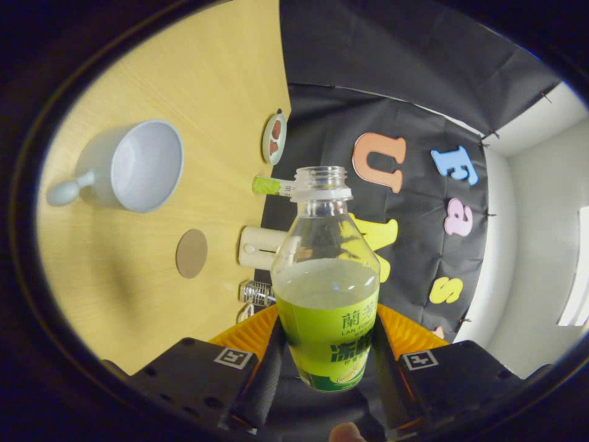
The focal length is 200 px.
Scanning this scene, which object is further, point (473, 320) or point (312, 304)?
point (473, 320)

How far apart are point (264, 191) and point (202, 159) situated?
10.80 inches

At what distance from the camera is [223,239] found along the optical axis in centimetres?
53.8

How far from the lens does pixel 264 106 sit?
63.1 cm

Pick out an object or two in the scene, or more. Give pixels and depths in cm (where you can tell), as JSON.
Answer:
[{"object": "round brown coaster", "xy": [192, 253], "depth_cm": 38.9}, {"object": "small round dish", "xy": [273, 137]}, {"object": "white cylinder", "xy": [258, 247], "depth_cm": 56.9}, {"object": "handle", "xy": [65, 193]}, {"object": "wooden table", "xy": [136, 307]}, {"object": "green-ended tube", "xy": [270, 185], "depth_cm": 61.9}]

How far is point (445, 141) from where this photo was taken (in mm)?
839

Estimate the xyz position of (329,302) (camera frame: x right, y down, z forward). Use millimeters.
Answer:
(16, 45, 87)

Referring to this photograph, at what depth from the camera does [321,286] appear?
0.297 ft

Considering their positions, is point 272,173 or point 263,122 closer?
point 263,122

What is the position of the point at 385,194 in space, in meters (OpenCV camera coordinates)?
(0.438, -0.149, 0.882)

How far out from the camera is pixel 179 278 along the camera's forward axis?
33.8 cm

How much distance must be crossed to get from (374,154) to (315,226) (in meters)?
0.931

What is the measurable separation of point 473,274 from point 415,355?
132.9cm

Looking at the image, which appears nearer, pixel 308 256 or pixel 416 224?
pixel 308 256

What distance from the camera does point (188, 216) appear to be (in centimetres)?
37.5

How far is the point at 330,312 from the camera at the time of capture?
85 mm

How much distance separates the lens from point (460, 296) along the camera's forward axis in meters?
0.810

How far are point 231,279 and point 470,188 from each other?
53.43 inches
